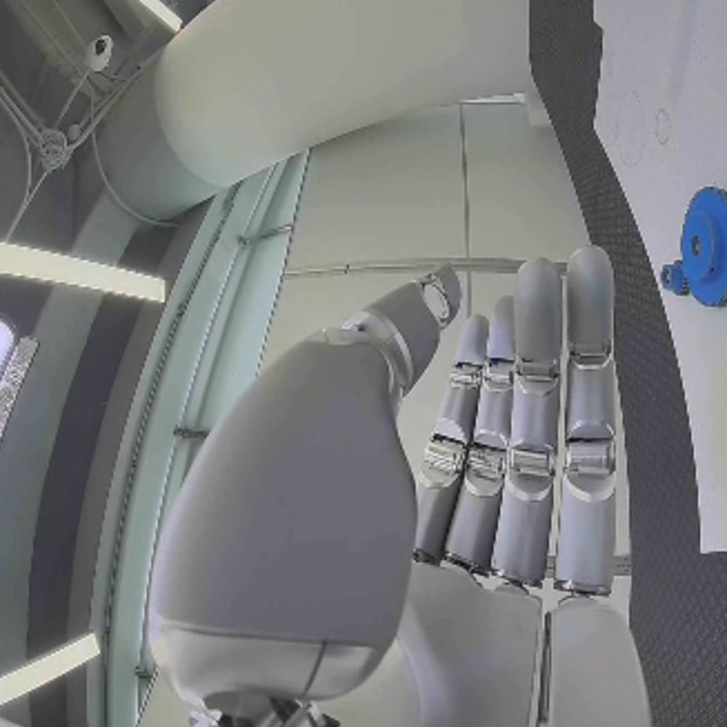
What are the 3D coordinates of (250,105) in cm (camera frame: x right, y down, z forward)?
(-55.5, -99.8, 122.9)

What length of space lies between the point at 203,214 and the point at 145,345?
75.9 centimetres

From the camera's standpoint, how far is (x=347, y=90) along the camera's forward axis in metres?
1.20

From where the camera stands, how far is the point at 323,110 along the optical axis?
4.221ft

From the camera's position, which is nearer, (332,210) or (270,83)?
(270,83)

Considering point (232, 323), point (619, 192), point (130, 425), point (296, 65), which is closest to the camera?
point (619, 192)

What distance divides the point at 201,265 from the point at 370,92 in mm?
1511

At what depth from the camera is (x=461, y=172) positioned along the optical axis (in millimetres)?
1555

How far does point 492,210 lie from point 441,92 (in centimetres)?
54.3

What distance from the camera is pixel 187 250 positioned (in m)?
1.71

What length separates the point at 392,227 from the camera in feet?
5.12

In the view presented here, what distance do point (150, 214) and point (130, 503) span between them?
5.095 ft

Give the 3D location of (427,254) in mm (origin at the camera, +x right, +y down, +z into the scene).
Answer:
(314, -435, 1451)

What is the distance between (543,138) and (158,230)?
2525mm

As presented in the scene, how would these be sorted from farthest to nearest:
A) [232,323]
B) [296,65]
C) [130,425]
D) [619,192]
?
[232,323]
[130,425]
[296,65]
[619,192]

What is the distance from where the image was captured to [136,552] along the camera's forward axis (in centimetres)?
165.3

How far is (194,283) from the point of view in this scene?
1.99 m

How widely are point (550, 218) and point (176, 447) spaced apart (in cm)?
266.5

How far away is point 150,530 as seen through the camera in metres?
1.70

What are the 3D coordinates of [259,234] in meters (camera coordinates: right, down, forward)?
(-0.821, -0.813, 2.245)

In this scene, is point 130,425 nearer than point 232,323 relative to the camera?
Yes

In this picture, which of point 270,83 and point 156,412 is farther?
point 156,412

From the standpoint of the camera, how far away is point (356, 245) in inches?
62.60
